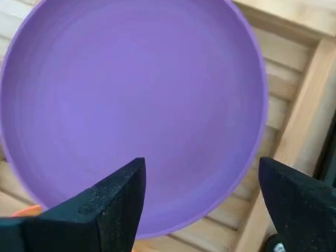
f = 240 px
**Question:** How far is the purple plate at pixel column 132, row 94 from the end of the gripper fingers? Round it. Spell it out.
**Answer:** Four inches.

